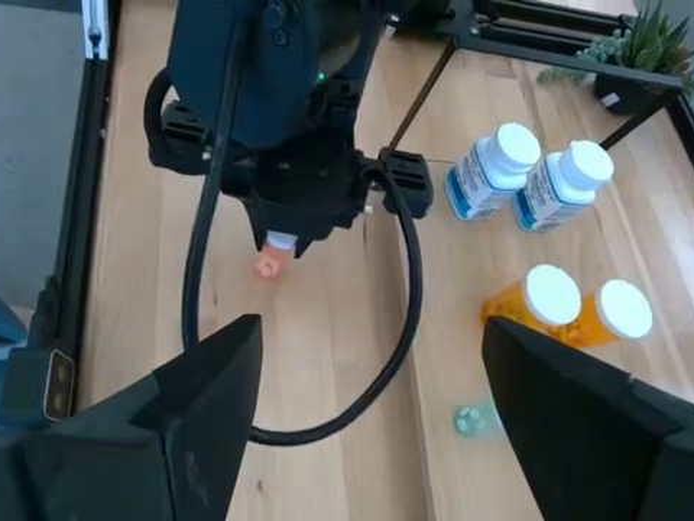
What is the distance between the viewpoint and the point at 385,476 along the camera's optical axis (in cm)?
36.5

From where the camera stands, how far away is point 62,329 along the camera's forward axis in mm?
339

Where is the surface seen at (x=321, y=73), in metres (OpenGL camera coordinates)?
(-0.010, 0.074, -0.183)

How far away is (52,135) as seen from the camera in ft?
4.08

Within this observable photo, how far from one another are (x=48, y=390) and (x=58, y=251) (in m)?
0.13

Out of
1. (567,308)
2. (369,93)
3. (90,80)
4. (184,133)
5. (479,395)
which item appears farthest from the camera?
(369,93)

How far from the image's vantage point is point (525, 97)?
0.60 m

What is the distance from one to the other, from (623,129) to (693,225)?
253mm

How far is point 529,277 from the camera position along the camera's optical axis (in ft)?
1.13

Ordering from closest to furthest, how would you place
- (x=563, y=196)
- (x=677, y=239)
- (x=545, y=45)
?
(x=563, y=196) → (x=677, y=239) → (x=545, y=45)

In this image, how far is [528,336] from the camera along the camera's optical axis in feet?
0.30

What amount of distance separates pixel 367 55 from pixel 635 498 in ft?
0.76

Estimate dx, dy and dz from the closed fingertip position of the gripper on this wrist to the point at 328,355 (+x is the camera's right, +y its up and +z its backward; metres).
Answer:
(-0.021, -0.061, -0.282)

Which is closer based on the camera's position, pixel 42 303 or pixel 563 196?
pixel 42 303

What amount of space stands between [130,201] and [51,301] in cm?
10.9

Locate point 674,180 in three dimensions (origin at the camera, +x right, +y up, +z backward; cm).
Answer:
(42.1, 10.3, -61.8)

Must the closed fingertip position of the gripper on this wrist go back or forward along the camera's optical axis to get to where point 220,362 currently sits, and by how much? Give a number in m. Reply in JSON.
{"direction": "back", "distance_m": 0.032}

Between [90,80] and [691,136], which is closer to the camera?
[90,80]

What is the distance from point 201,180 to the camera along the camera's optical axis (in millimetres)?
423

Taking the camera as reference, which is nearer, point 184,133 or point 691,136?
point 184,133

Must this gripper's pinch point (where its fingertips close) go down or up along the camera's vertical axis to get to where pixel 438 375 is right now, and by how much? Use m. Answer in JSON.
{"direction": "down", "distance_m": 0.070}

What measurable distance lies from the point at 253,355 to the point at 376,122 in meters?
0.46

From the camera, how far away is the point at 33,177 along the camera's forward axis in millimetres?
1181

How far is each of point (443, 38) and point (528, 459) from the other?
606mm

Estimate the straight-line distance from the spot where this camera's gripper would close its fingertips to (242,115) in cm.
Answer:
12.3

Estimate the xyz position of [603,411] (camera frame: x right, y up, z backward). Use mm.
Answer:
(36, -21, -68)

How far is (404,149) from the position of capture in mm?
508
